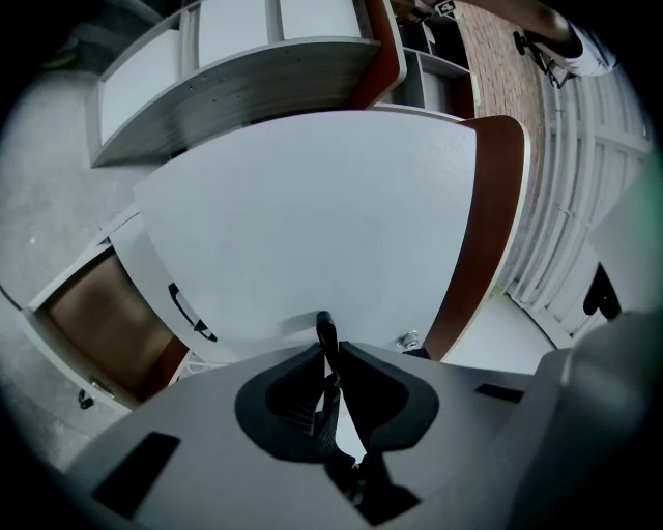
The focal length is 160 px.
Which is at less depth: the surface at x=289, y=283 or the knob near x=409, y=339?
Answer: the surface at x=289, y=283
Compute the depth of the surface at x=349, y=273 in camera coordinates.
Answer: 0.161 m
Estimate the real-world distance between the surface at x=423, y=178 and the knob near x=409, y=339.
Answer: 0.237 m
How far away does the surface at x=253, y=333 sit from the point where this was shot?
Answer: 0.199 m
